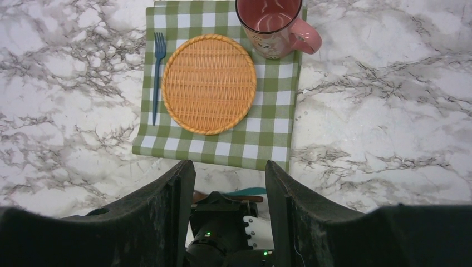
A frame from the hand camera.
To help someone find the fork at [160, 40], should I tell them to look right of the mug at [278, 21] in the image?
No
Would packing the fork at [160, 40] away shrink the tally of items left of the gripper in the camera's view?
Yes
